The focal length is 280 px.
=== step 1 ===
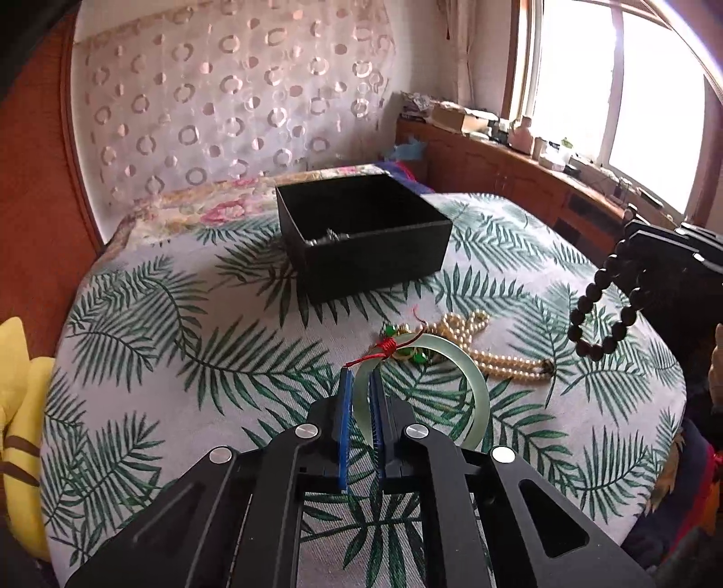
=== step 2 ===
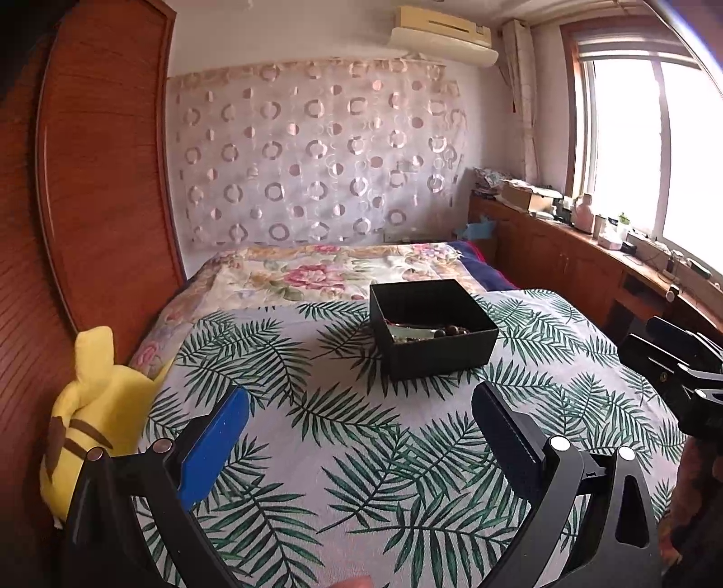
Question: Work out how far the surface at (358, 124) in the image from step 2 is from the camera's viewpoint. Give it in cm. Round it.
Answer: It's about 171 centimeters away.

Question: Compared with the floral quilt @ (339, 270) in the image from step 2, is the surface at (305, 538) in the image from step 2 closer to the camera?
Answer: Yes

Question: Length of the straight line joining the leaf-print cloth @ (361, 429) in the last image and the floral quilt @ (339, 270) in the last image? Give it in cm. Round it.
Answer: I get 106 centimeters.

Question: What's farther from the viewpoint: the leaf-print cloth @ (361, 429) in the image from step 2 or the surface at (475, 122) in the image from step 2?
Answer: The surface at (475, 122) in the image from step 2 is the more distant one.

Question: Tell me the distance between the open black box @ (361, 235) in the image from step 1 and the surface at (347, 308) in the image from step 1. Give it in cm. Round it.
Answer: It comes to 6 centimeters.

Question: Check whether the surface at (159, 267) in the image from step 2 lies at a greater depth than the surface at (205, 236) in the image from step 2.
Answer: No

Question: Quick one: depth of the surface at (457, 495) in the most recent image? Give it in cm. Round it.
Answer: It's about 18 centimeters away.

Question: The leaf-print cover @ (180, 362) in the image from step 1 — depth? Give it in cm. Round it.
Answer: Somewhere near 17 centimeters.

